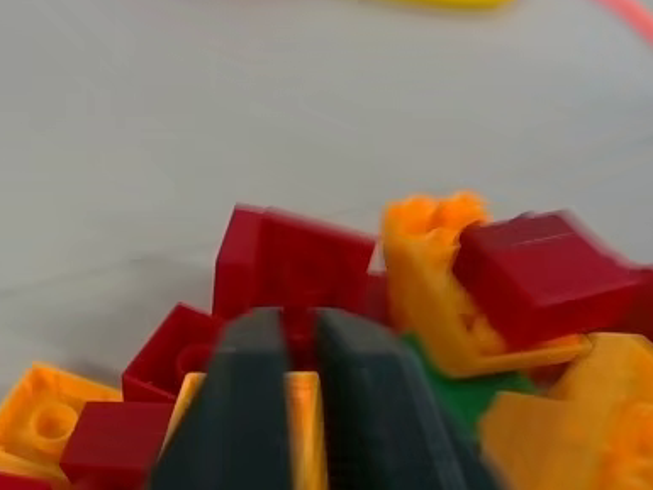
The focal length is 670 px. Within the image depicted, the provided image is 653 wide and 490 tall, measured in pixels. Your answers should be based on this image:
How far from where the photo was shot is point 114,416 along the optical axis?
0.496 feet

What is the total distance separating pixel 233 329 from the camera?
8.3cm

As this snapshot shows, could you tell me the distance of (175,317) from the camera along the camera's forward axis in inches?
7.48

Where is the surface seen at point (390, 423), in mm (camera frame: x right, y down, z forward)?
(6, 18, 66)

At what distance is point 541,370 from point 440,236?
0.152 feet

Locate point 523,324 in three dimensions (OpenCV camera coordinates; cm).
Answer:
(4.6, 1.9, 16.1)

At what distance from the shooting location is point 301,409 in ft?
0.24

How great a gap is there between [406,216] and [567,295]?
0.06m

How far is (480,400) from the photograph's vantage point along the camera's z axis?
0.549ft

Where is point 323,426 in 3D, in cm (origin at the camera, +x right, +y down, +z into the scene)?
(0.0, 2.1, 7.5)

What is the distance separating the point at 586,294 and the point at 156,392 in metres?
0.11

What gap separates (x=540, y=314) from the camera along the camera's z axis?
0.525 ft

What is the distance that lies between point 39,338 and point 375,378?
167mm

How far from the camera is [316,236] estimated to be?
192 millimetres

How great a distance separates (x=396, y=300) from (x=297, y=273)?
3.0cm

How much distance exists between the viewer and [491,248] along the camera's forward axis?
17.1cm

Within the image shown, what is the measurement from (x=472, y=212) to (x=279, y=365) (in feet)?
0.46

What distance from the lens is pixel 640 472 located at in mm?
142
